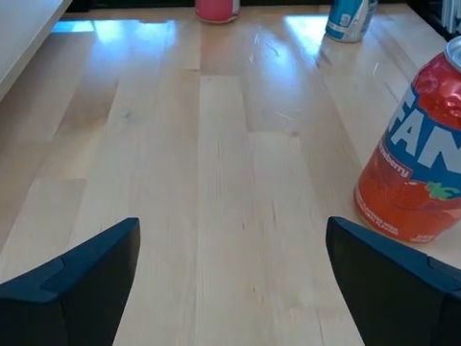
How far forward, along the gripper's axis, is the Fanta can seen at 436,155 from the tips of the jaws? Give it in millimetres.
Approximately 58 mm.
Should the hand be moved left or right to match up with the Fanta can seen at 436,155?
Right.
